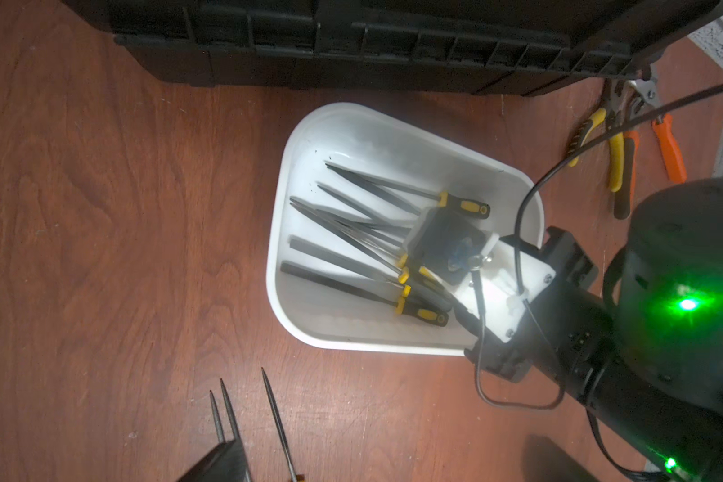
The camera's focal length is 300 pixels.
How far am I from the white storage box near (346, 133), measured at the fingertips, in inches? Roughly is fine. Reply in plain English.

The separation between the fingertips and the white storage box near (346, 133) measures 9 inches.

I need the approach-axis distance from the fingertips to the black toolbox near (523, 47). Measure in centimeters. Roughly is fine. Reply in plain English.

Projected onto the approach axis, the distance from the fingertips to the black toolbox near (523, 47) comes to 19 centimeters.

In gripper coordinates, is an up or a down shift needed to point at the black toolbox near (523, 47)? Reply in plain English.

For pointing at the black toolbox near (523, 47), the required vertical shift in the gripper's frame is up.

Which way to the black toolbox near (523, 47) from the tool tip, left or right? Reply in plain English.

To center on the black toolbox near (523, 47), the arm must translate right.

